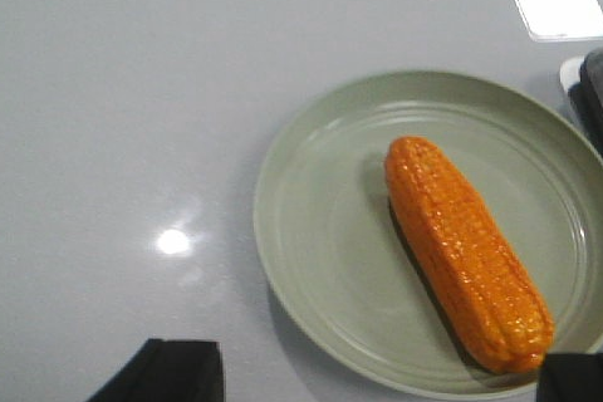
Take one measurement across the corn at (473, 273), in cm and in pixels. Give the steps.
Real span ≈ 13.2 cm
Edges: (403, 137), (526, 374)
Apparent span = √((526 − 403)² + (374 − 137)²) = 267 px
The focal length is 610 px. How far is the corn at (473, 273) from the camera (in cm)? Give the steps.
Depth = focal length × real span ÷ apparent span = 610 × 13.2 ÷ 267 = 30.2 cm
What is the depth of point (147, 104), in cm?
35.7
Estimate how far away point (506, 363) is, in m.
0.274
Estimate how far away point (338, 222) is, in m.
0.326
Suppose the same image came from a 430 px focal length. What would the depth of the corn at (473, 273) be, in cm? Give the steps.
Depth = focal length × real span ÷ apparent span = 430 × 13.2 ÷ 267 = 21.3 cm
